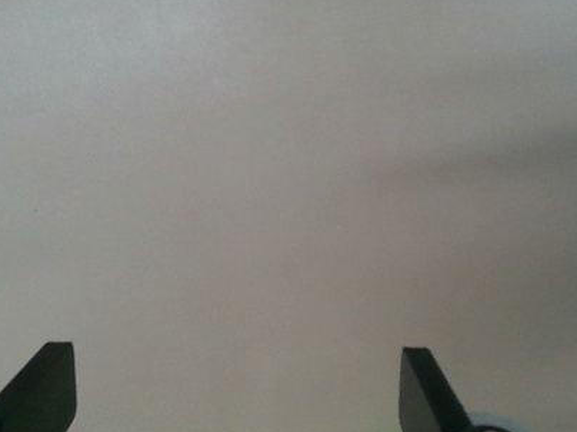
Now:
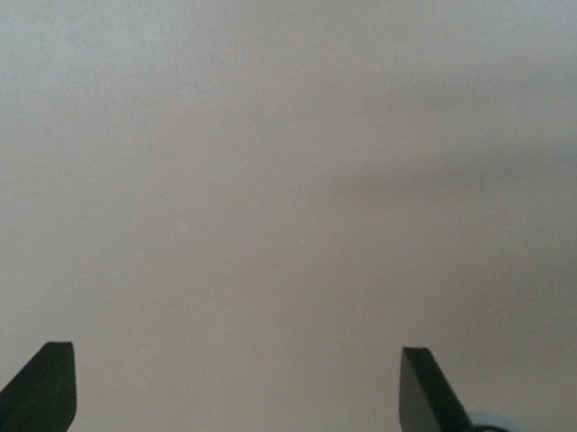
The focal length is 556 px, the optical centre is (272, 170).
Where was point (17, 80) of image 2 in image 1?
[53, 77]
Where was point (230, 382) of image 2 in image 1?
[272, 369]
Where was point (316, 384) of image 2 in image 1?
[358, 371]
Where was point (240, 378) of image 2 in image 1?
[282, 365]
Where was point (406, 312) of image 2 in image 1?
[449, 298]
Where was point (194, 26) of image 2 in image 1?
[221, 14]
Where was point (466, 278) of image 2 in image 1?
[511, 261]
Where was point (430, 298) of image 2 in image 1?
[474, 283]
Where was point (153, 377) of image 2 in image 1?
[196, 364]
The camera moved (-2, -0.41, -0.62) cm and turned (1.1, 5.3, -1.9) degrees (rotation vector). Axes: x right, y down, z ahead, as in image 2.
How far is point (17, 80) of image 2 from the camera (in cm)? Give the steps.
In image 1: (53, 77)
Lens distortion: small
With the camera's turn undone = (53, 77) rotated by (-1.1, -5.3, 1.9) degrees = (-5, 76)
Parallax in x = -5 - 17 = -22 px
Pixels from centre = -5 - 272 = -277 px
Depth = (focal length * move right - pixels from centre * move ahead) / parallax = (556 * (-2) - (-277) * (-0.62)) / (-22) = (-1112 - 171.74) / (-22) = -1283.74 / (-22) = 58.4 cm
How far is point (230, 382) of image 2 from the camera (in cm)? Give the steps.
In image 1: (272, 369)
Lens distortion: small
With the camera's turn undone = (272, 369) rotated by (-1.1, -5.3, 1.9) degrees = (213, 381)
Parallax in x = 213 - 230 = -17 px
Pixels from centre = 213 - 272 = -59 px
Depth = (focal length * move right - pixels from centre * move ahead) / parallax = (556 * (-2) - (-59) * (-0.62)) / (-17) = (-1112 - 36.58) / (-17) = -1148.58 / (-17) = 67.6 cm
